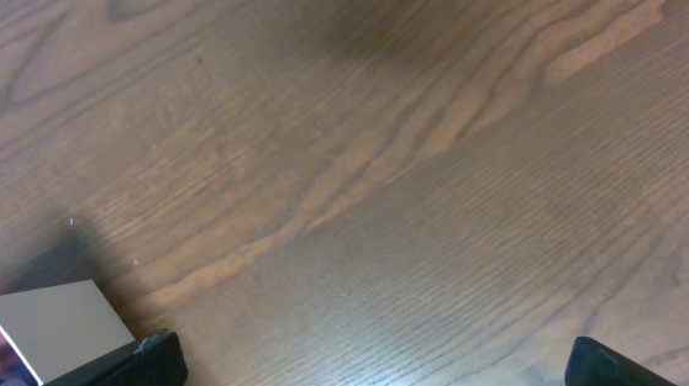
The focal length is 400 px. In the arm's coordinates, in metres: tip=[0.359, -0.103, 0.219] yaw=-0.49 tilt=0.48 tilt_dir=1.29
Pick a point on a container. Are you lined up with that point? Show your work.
Container: at (40, 333)
Where the gripper would land: (401, 276)
Gap right in the picture ≈ -0.250 m
Gap up in the picture ≈ -0.039 m
Picture right, in the arm's axes = (cos(yaw), sin(yaw)) = (cos(-0.49), sin(-0.49)) = (0.882, -0.471)
Picture up, in the arm's axes = (-sin(yaw), cos(yaw)) = (0.471, 0.882)
Move = gap right · picture right + gap up · picture up = -0.250 · (0.882, -0.471) + (-0.039) · (0.471, 0.882) = (-0.239, 0.083) m
Goal = tip + move = (0.359, -0.103) + (-0.239, 0.083) = (0.120, -0.020) m
Distance to move = √((-0.239)² + 0.083²) = 0.253 m
Lined up (within 0.02 m)? 0.253 ≥ 0.02, so no
